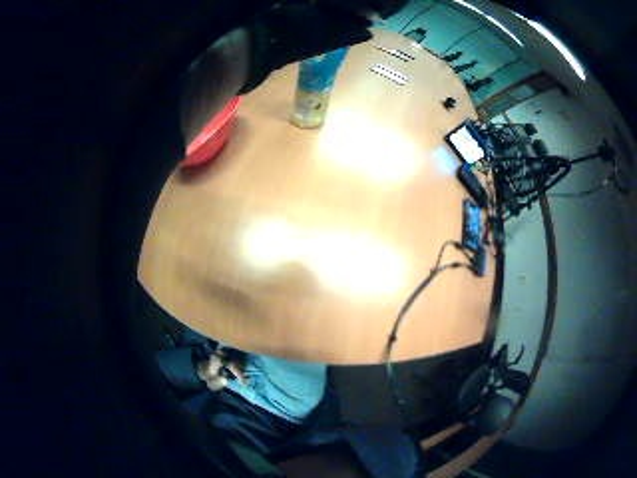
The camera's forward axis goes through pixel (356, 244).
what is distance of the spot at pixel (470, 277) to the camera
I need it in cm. 41
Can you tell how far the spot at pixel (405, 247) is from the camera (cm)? 33
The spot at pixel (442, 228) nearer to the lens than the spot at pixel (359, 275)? no
